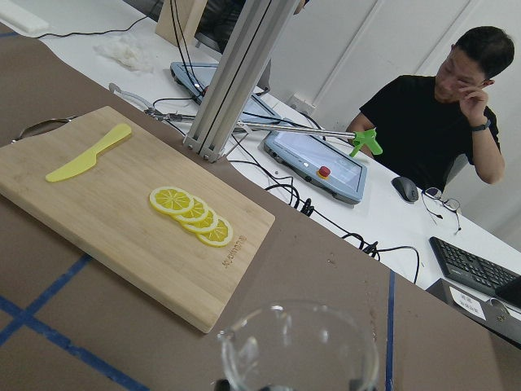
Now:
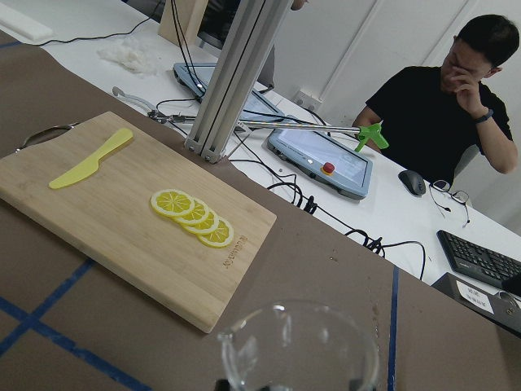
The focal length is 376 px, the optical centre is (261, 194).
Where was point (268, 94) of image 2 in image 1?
[264, 96]
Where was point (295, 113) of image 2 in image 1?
[291, 116]
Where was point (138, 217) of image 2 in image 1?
[137, 213]
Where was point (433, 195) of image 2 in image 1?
[425, 202]
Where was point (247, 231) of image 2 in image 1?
[246, 231]
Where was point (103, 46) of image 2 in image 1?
[100, 41]
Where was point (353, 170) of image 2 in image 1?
[348, 175]
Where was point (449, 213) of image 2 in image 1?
[441, 221]
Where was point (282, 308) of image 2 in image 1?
[281, 308]
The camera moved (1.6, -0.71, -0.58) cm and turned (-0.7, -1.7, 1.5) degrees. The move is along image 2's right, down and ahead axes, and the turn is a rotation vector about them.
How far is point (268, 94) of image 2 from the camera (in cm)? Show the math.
Same point in image 1: (264, 96)
Lens distortion: small
Corrected for the turn = (264, 96) rotated by (0.7, 1.7, -1.5) degrees = (273, 91)
Shift in x = 273 - 268 = 5 px, too small to triangulate
Estimated depth ≈ 123.4 cm
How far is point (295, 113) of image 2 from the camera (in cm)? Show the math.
Same point in image 1: (291, 116)
Lens distortion: small
Corrected for the turn = (291, 116) rotated by (0.7, 1.7, -1.5) degrees = (300, 110)
Shift in x = 300 - 295 = 5 px, too small to triangulate
Estimated depth ≈ 121.6 cm
